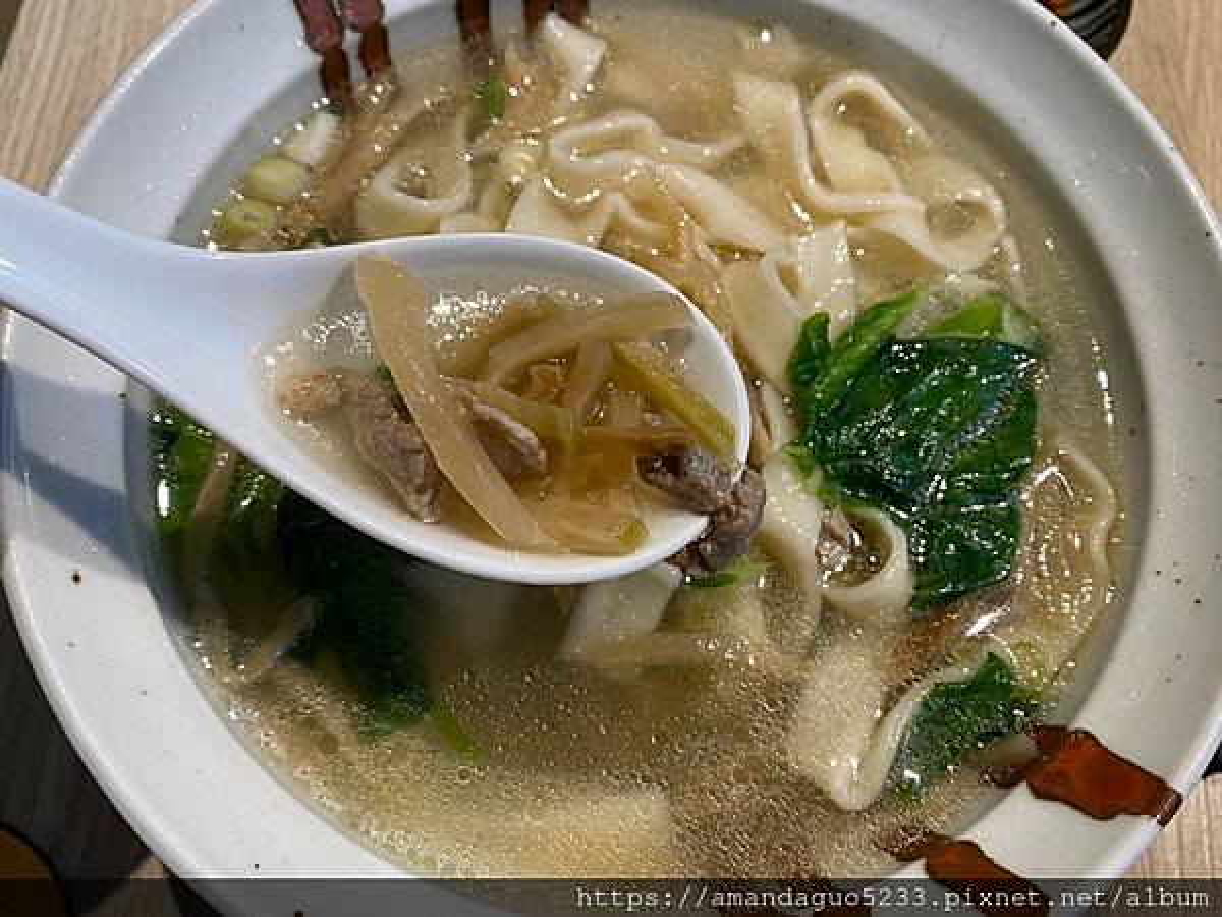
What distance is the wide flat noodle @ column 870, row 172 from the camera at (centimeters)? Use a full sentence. The depth of the wide flat noodle @ column 870, row 172 is 32.5 centimeters.
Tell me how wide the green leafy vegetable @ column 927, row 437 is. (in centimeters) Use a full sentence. The estimated width of the green leafy vegetable @ column 927, row 437 is 5.1 centimeters.
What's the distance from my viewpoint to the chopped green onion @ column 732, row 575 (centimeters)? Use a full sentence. The chopped green onion @ column 732, row 575 has a depth from the camera of 28.7 centimeters.
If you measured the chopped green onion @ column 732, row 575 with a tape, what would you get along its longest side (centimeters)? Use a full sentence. The longest side of the chopped green onion @ column 732, row 575 is approximately 1.3 centimeters.
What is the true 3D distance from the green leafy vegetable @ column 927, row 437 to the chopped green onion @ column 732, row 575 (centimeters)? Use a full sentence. In the real scene, the green leafy vegetable @ column 927, row 437 and the chopped green onion @ column 732, row 575 are separated by 4.1 centimeters, point to point.
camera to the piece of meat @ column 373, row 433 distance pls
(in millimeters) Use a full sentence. In camera coordinates, the piece of meat @ column 373, row 433 has a depth of 257 millimeters.
